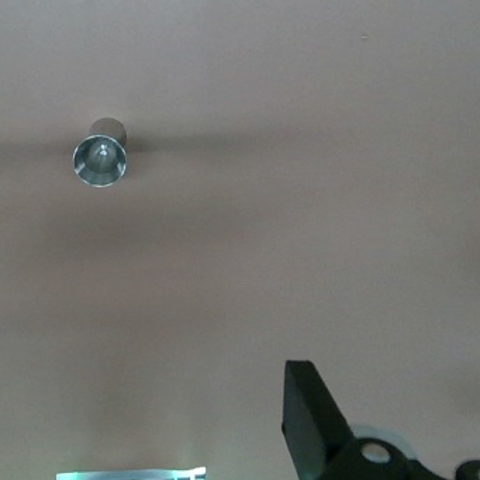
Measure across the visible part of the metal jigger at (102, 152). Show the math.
Physical span ≈ 4.5 cm
Edges: (75, 152), (124, 152)
Span in the image = 124 - 75 = 49 px
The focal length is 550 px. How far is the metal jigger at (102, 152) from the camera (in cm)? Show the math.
Depth = focal length * physical span / span in the image = 550 * 4.5 / 49 = 50.5 cm
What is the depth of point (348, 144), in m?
0.613
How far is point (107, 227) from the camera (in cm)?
62.8
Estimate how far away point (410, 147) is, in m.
0.617
